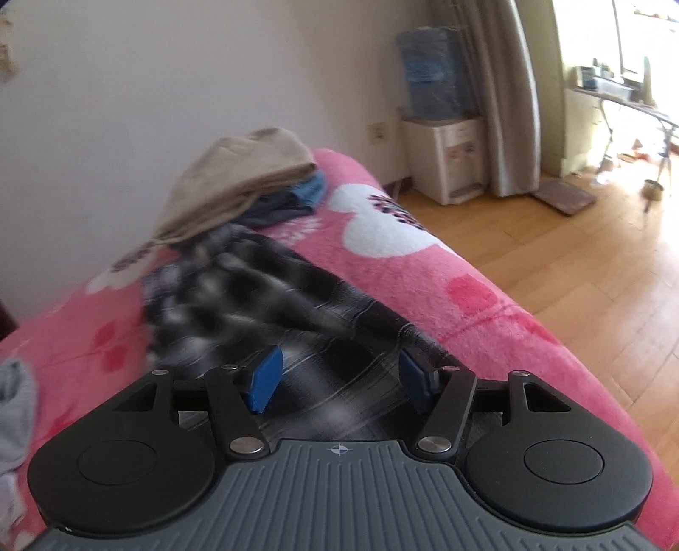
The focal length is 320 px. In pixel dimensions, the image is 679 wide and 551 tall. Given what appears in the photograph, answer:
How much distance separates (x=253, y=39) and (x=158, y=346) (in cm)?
113.7

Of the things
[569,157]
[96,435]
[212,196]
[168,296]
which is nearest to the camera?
[96,435]

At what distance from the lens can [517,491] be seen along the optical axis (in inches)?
1.78

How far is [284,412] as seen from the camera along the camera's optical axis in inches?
7.00

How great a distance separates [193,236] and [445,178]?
1.08m

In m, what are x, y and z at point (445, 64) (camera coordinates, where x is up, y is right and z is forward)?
(0.782, 0.380, 0.920)

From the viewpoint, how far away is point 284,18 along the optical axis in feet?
2.85

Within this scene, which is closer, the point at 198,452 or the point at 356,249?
the point at 198,452

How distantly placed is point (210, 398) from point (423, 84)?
49.21 inches

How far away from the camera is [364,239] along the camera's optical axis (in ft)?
1.04

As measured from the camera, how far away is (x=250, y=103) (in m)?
1.02

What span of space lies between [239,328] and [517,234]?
1.06 m

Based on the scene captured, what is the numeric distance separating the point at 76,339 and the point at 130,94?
980 mm

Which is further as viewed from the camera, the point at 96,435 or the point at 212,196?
the point at 212,196

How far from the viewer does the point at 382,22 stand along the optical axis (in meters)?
0.96

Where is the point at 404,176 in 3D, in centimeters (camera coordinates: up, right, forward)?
(47.0, 29.1, 139.3)

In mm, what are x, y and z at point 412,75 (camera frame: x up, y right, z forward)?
(776, 270, 1011)

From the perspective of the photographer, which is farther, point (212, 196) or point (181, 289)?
point (212, 196)

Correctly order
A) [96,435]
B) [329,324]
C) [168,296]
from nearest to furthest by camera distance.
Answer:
[96,435] → [329,324] → [168,296]

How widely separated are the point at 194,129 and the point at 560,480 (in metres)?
1.27

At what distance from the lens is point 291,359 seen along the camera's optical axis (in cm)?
20.6

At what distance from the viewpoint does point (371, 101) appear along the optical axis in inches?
45.53

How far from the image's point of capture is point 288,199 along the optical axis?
39.0 cm
